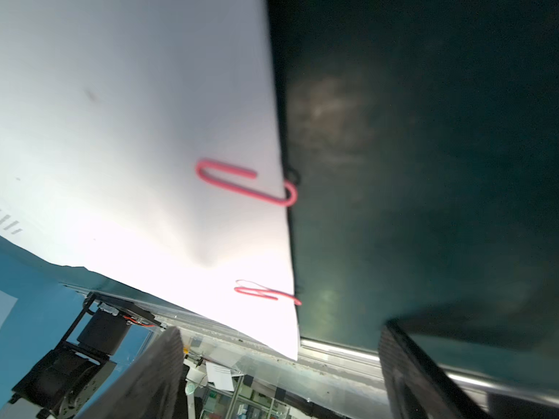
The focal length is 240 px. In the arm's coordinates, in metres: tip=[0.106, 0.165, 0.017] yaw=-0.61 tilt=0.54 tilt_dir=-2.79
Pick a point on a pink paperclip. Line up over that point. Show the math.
Pink paperclip: pixel (243, 182)
Spot straight below the gripper: (290, 299)
Offset right in the image ≈ -0.015 m
Offset up in the image ≈ 0.063 m
Image right, in the arm's axes = (cos(yaw), sin(yaw)) = (cos(-0.61), sin(-0.61)) = (0.820, -0.573)
Image up, in the arm's axes = (-sin(yaw), cos(yaw)) = (0.573, 0.820)
Move = offset right × image right + offset up × image up = -0.015 × (0.820, -0.573) + 0.063 × (0.573, 0.820) = (0.024, 0.060) m
Goal = tip + move = (0.106, 0.165) + (0.024, 0.060) = (0.130, 0.225) m
Distance to move = √(0.024² + 0.060²) = 0.065 m
Already lined up (within 0.02 m)? 0.065 ≥ 0.02, so no
